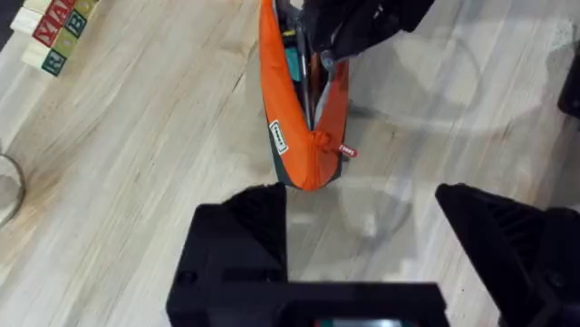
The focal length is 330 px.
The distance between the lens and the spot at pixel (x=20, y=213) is 41.2 cm.
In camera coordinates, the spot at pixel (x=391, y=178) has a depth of 40.7 cm.
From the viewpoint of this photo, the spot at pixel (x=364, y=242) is 39.4 cm away.
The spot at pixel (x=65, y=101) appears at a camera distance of 43.7 cm.
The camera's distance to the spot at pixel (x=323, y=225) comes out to 39.9 cm.
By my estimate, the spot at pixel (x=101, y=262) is 39.9 cm from the camera.
